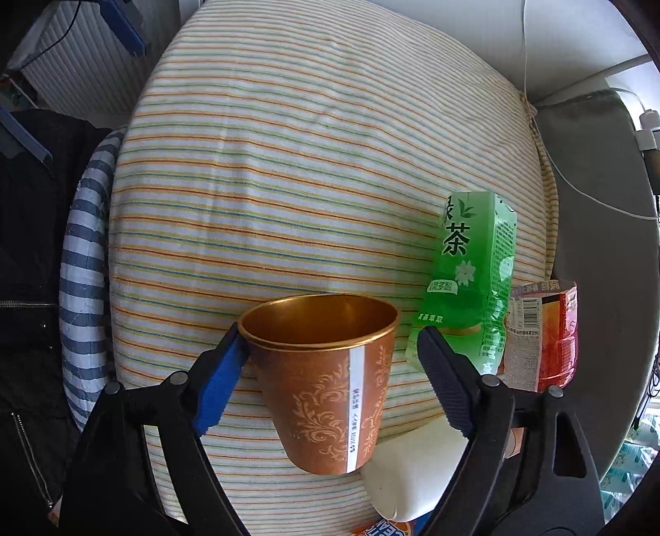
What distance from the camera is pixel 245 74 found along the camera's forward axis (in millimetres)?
137

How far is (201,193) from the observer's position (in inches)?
5.03

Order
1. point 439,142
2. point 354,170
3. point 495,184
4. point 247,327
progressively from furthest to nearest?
point 495,184 > point 439,142 > point 354,170 > point 247,327

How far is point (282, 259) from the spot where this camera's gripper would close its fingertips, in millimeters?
49

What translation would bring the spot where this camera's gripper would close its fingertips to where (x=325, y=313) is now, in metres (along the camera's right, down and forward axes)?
(-0.005, -0.008, 0.005)

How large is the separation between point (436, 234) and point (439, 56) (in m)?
0.224

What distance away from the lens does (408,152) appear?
0.176 metres

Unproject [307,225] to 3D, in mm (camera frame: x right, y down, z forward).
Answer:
(-14, -21, 148)

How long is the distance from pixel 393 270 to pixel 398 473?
0.135 m

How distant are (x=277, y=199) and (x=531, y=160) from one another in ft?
1.114

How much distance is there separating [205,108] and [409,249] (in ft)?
0.557

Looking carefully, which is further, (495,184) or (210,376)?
(495,184)

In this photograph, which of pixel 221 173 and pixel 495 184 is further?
pixel 495 184

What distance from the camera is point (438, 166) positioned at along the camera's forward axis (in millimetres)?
186

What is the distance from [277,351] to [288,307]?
54 millimetres

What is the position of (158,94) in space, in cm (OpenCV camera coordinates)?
(-12.2, -11.7, 11.8)

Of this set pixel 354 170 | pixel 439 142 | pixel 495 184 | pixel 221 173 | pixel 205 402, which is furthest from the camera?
pixel 495 184

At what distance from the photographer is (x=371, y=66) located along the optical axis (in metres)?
0.170

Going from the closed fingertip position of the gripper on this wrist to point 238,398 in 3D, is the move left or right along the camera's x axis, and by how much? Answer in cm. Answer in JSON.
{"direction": "left", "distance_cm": 5.7}

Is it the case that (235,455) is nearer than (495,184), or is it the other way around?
(235,455)

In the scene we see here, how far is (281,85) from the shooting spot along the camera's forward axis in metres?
0.146

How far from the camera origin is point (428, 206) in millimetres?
180

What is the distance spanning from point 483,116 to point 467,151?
0.250 ft

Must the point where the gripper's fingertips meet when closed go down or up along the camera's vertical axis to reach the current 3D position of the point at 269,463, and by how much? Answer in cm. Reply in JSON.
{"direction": "down", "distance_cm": 10.3}

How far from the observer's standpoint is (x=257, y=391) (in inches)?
5.23

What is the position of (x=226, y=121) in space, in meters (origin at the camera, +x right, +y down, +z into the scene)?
(-0.066, -0.088, 0.133)

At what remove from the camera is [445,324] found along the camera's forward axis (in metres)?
0.127
